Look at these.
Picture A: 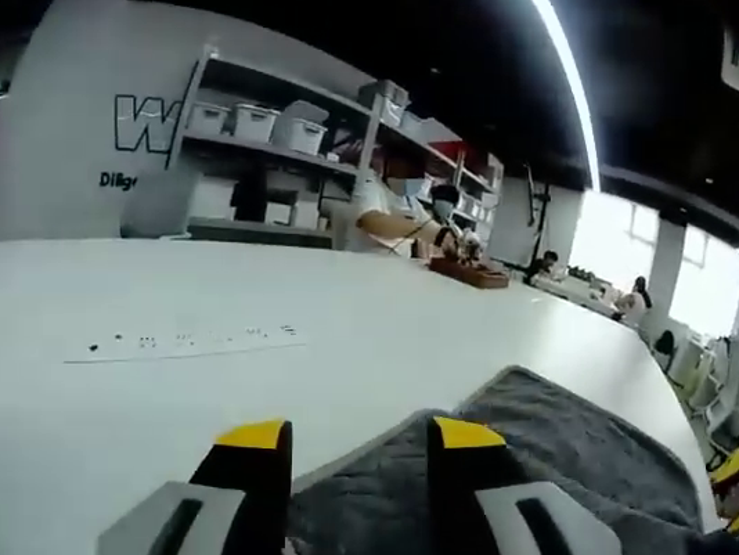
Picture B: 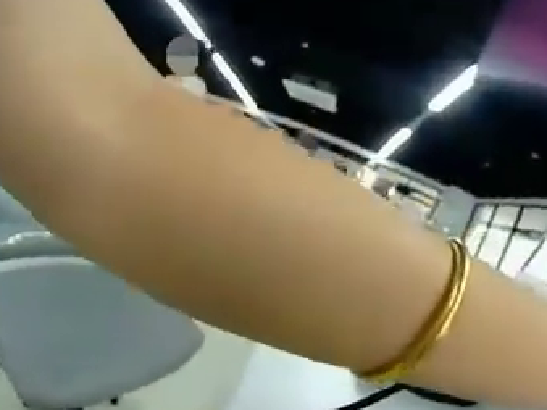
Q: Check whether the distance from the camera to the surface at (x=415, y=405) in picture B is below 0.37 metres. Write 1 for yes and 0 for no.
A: 1
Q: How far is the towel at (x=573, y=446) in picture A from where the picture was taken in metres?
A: 0.198
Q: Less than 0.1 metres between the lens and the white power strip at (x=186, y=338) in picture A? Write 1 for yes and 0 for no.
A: 0
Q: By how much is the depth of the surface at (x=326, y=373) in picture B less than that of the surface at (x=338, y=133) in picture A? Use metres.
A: 2.365
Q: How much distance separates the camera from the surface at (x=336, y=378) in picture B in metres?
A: 0.257
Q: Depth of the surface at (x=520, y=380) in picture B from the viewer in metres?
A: 0.098
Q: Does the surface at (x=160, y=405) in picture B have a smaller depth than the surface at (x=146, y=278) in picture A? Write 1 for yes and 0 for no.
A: 0
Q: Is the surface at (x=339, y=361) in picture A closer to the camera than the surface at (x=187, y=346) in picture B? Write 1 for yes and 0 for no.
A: 1
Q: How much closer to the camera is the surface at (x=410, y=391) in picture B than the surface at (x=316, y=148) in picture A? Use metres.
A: 1.763
